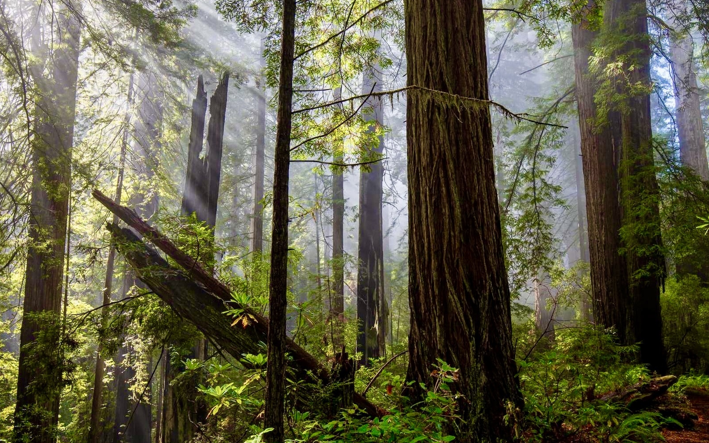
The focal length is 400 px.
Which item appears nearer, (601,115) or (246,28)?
(246,28)

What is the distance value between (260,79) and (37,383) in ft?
40.9

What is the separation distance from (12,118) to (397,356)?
614 cm

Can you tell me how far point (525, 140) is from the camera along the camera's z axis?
33.2 feet

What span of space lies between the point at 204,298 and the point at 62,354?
7.78 feet

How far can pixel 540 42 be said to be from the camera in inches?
209

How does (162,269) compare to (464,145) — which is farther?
(162,269)

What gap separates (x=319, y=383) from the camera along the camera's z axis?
3150 mm

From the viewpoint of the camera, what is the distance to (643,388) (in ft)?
13.1

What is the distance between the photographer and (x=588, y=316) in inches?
571

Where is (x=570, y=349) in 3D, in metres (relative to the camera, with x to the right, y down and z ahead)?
(2.97, 1.77, 5.59)

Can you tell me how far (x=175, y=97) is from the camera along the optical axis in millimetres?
14033

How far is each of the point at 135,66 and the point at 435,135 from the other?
18.3 ft

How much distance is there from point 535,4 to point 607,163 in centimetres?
355

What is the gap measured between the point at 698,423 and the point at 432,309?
132 inches

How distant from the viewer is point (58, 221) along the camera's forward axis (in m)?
6.07

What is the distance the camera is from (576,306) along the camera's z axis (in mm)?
16110

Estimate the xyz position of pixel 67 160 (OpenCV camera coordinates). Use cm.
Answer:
(-361, -77, 504)

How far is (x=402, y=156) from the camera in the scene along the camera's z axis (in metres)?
31.3

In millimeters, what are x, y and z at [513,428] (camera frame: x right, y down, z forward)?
(1133, 1477, 2901)

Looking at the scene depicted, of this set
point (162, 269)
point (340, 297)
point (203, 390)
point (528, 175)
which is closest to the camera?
point (203, 390)

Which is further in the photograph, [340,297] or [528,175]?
[340,297]

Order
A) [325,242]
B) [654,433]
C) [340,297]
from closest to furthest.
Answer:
1. [654,433]
2. [325,242]
3. [340,297]
